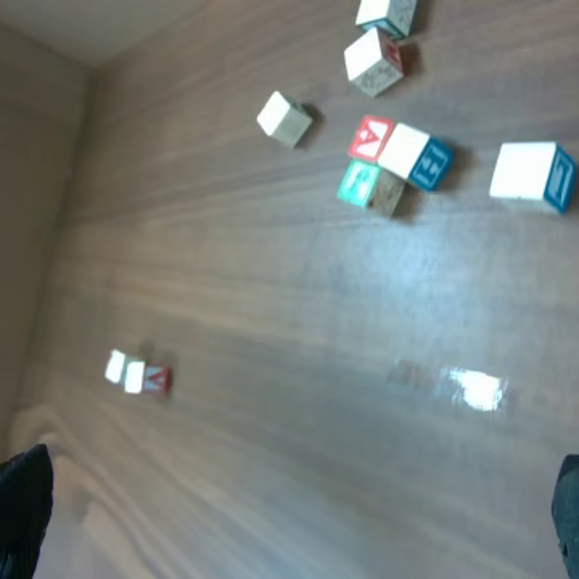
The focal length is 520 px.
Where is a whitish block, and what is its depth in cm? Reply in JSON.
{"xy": [285, 121], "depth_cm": 44.0}
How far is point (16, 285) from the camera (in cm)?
85.1
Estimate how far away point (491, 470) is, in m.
0.288
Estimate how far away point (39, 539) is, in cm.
9.2
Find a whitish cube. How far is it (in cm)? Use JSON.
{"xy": [370, 187], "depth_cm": 35.1}
